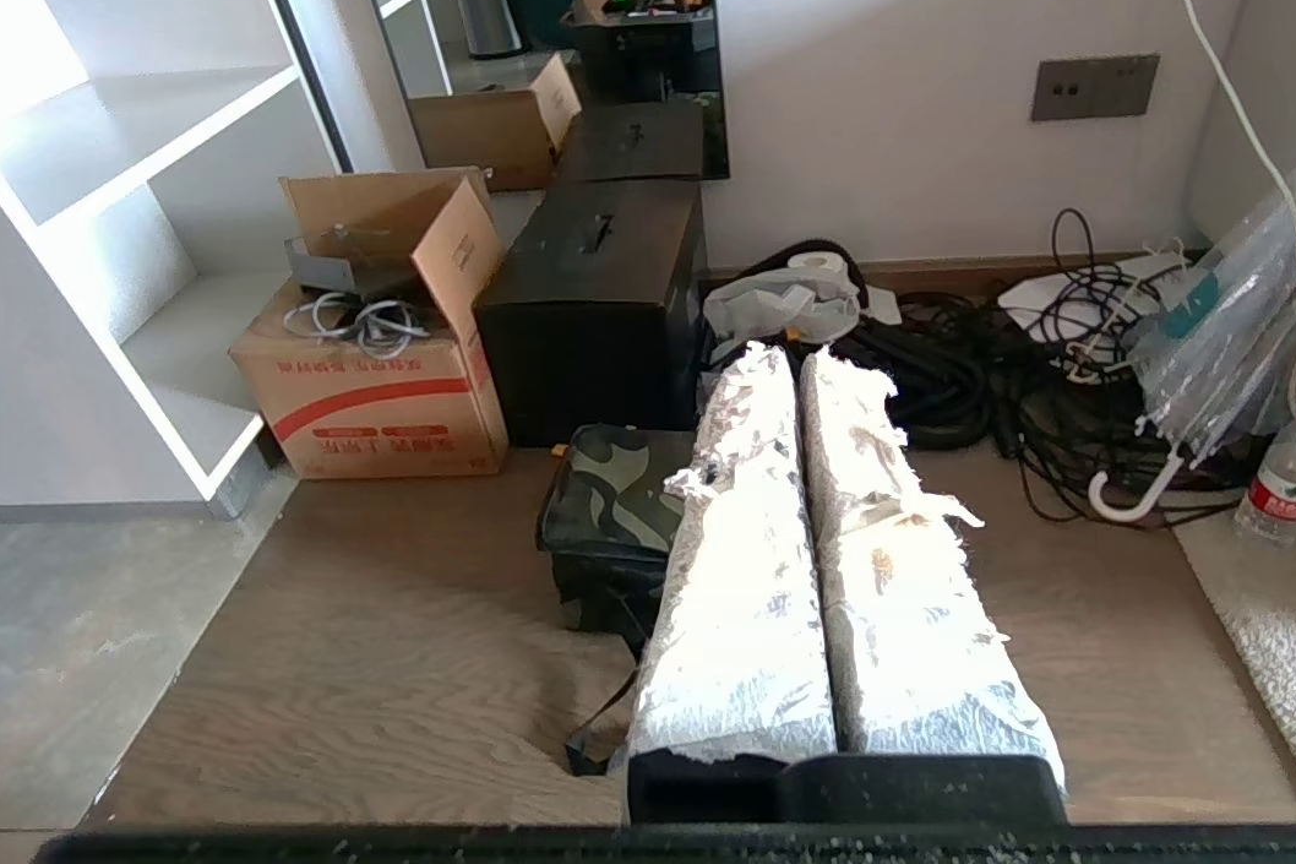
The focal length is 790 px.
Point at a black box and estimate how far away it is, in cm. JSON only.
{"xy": [589, 304], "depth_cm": 100.8}
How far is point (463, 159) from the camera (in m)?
1.393
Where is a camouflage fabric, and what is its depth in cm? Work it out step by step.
Pixel: (610, 512)
Edges: (582, 629), (632, 431)
Apparent span = √((632 − 582)² + (629 − 431)²) = 204 px
Real span ≈ 23.6 cm
Depth = focal length × real span / apparent span = 790 × 23.6 / 204 = 91.4 cm
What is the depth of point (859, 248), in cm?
141.1
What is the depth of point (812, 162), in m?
1.303
